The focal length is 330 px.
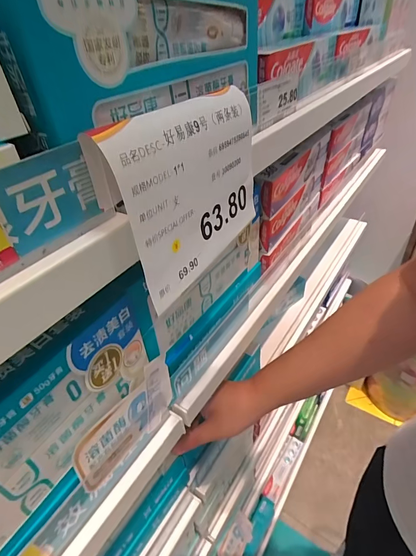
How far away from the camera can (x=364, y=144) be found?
76.4 cm

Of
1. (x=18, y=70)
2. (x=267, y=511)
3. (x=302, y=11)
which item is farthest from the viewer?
(x=267, y=511)

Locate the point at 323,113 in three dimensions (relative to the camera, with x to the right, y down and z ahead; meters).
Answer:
(0.141, -0.200, 0.398)

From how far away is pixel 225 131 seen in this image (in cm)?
22.8

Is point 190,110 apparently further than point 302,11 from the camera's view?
No

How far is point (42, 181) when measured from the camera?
0.15 meters

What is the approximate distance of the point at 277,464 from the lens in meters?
1.01

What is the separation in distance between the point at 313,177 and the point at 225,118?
1.152 ft

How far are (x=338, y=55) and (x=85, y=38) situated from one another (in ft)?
1.47

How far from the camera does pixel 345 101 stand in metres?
0.46

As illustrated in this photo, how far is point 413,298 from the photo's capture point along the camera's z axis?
364 mm

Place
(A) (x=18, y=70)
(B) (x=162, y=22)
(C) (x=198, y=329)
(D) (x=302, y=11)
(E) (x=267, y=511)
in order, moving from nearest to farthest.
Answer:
(A) (x=18, y=70) < (B) (x=162, y=22) < (C) (x=198, y=329) < (D) (x=302, y=11) < (E) (x=267, y=511)

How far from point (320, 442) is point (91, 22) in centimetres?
150.1

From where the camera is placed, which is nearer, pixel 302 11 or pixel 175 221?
pixel 175 221

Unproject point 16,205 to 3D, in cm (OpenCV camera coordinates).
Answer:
(-8.6, -3.2, 14.7)

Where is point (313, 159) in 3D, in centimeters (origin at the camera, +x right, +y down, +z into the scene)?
(15.9, -17.8, 49.2)

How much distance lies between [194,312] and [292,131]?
0.22 metres

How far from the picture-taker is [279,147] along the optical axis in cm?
32.3

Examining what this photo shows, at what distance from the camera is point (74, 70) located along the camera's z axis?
0.16m

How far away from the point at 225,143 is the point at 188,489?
1.544ft

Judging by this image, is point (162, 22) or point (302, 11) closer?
point (162, 22)

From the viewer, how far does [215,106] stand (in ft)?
0.72

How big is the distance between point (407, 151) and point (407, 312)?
2.539 ft
